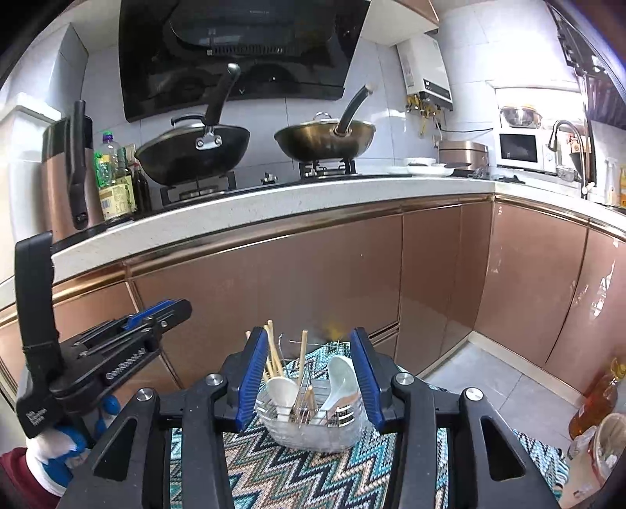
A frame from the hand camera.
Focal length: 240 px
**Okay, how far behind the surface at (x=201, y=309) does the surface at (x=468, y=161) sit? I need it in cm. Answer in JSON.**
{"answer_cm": 62.7}

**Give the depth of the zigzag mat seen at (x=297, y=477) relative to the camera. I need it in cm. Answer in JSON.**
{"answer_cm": 24.8}

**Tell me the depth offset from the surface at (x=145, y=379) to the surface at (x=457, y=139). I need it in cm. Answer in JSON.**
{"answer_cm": 81.9}

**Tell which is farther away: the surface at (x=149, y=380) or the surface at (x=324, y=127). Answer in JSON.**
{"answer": "surface at (x=324, y=127)"}

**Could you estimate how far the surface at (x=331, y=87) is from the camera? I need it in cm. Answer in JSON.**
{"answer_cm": 80.9}

